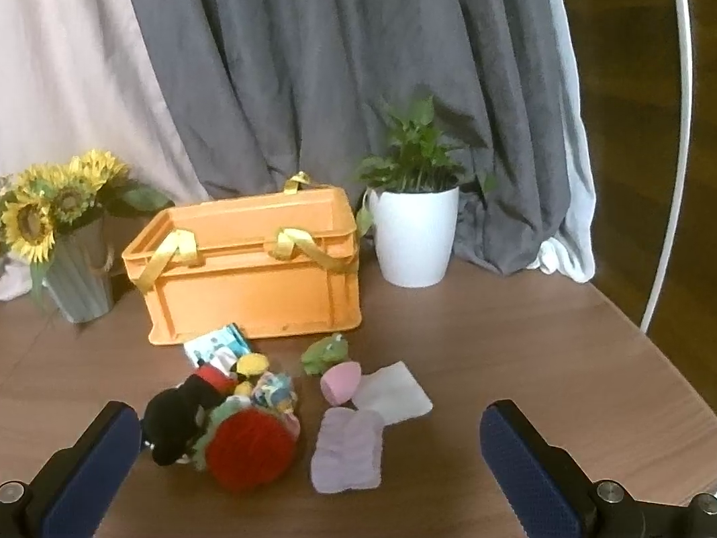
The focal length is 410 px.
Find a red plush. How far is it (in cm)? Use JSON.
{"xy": [250, 444], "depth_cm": 32.5}
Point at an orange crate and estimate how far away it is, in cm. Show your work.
Position in the image: (250, 277)
Endpoints: (128, 277), (359, 255)
Size in pixels = √((359 − 128)² + (277 − 255)²) = 232 px
True size ≈ 28.6 cm
Distance = focal length × true size / size in pixels = 410 × 28.6 / 232 = 50.5 cm
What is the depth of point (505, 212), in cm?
61.3
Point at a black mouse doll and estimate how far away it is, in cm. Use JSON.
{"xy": [176, 414], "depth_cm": 37.3}
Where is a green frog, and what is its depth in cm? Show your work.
Position in the image: (325, 354)
Endpoints: (302, 367), (348, 342)
Size in pixels = √((348 − 302)² + (367 − 342)²) = 52 px
True size ≈ 6.2 cm
Distance = focal length × true size / size in pixels = 410 × 6.2 / 52 = 48.9 cm
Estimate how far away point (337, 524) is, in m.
0.30
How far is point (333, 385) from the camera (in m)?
0.41
